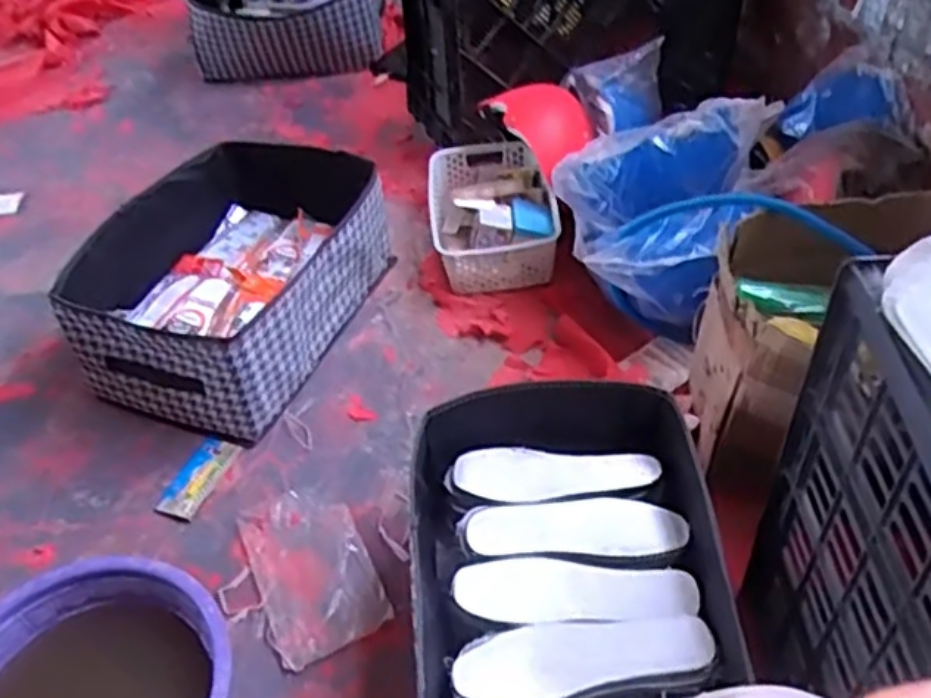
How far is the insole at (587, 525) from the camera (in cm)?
85.6
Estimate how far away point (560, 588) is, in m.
0.791
